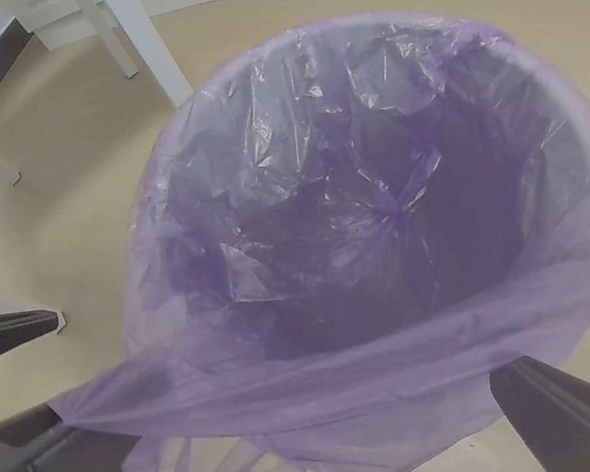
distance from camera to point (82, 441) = 6.0 centimeters
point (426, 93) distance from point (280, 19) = 53.8 centimeters
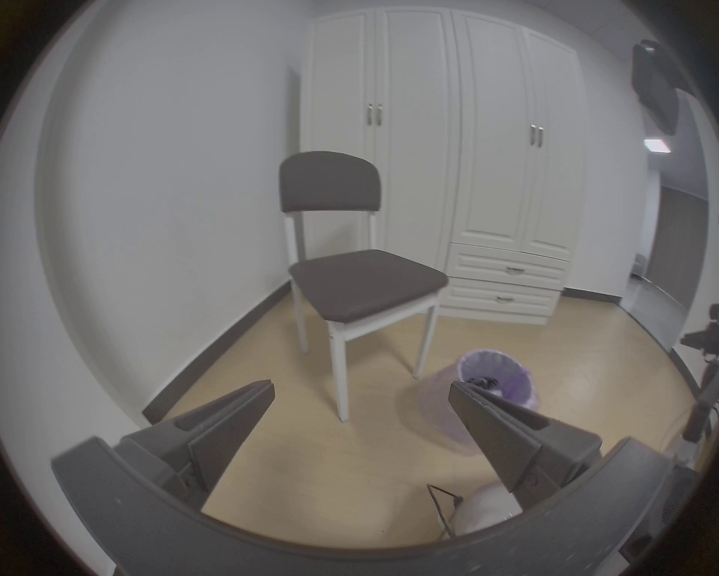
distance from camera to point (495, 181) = 72.8 centimeters
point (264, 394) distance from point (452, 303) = 113.3 centimeters
